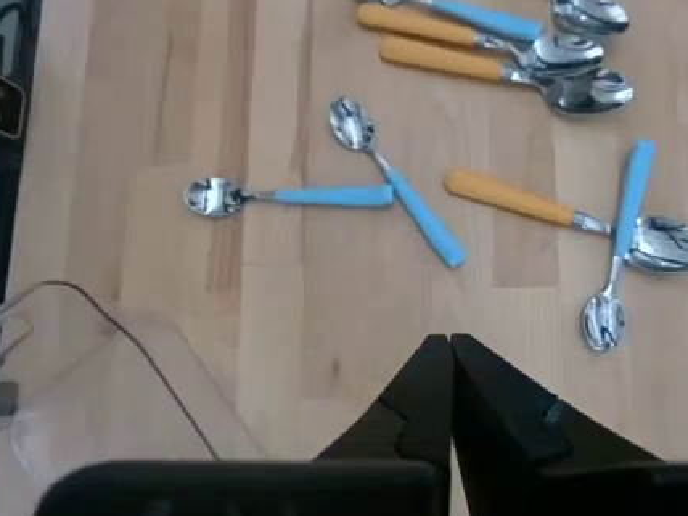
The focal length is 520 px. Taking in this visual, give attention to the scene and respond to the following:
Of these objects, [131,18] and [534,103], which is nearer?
[534,103]

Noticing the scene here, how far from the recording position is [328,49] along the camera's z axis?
420 millimetres

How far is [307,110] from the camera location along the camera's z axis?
413 mm

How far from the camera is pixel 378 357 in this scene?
37.2 centimetres

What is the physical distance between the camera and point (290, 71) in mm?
422

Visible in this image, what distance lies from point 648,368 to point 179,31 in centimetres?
44.8

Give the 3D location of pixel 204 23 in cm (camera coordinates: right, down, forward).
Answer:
(-11.3, -19.3, 44.1)

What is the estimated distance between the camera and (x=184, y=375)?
39.2cm

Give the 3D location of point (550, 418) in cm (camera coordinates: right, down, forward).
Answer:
(2.7, 2.1, 6.5)

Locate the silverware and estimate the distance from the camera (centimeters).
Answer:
[524, 69], 38.5 centimeters

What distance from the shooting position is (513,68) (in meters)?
0.386

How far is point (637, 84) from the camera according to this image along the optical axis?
0.377 meters

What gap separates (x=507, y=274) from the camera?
36.8 centimetres

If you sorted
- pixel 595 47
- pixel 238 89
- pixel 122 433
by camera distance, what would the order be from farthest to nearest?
pixel 238 89
pixel 122 433
pixel 595 47

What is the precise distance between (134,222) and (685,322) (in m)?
0.416

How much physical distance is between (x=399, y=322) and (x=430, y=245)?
0.200 feet

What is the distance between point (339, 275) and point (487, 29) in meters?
0.224

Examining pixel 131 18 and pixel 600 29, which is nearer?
pixel 600 29
